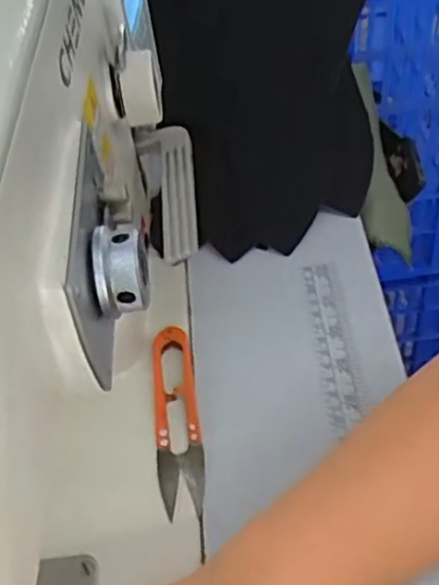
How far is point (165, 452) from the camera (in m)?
0.394
